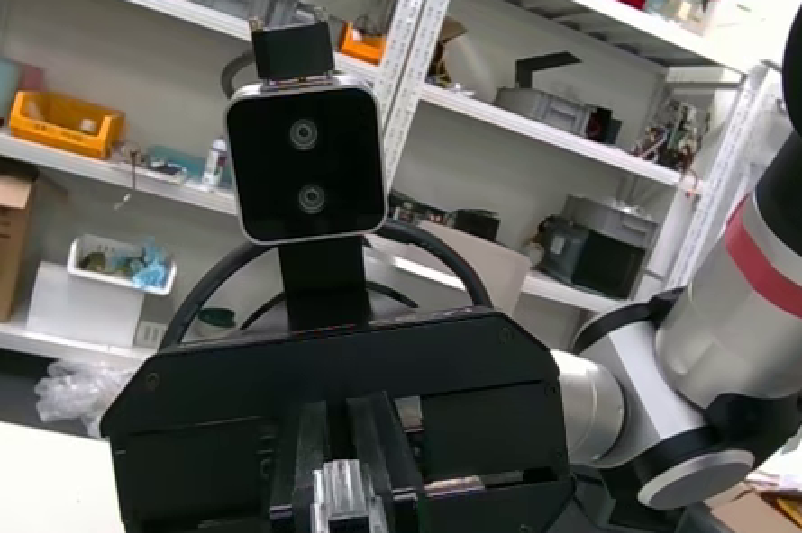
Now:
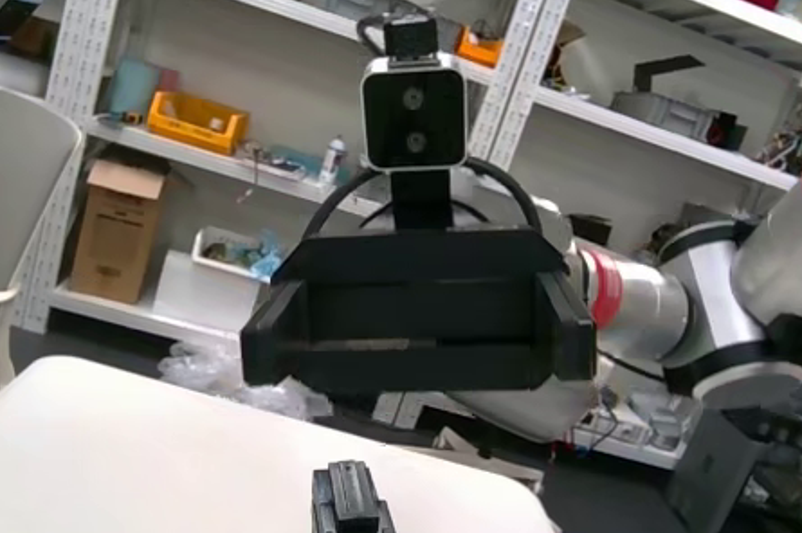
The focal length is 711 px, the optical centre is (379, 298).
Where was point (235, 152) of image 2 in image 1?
[109, 155]
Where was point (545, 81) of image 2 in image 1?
[429, 78]
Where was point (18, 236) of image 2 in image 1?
out of view
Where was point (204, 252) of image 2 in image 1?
[81, 263]
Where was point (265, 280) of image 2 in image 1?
[150, 289]
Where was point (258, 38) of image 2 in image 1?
[130, 33]
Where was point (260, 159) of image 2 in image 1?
[137, 162]
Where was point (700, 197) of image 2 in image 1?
[582, 190]
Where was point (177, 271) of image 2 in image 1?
[52, 284]
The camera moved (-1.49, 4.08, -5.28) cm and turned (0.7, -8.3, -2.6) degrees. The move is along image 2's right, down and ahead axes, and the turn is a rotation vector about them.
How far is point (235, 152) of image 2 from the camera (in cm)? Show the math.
In image 1: (109, 155)
Lens distortion: small
Corrected for the turn = (109, 155) rotated by (-0.7, 8.3, 2.6) degrees = (228, 161)
Disparity in y = 161 − 152 = 9 px, too small to triangulate
Depth by eye ≈ 258.6 cm
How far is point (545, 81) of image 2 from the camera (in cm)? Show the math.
In image 1: (429, 78)
Lens distortion: small
Corrected for the turn = (429, 78) rotated by (-0.7, 8.3, 2.6) degrees = (544, 88)
Disparity in y = 88 − 81 = 7 px, too small to triangulate
Depth by eye ≈ 272.6 cm
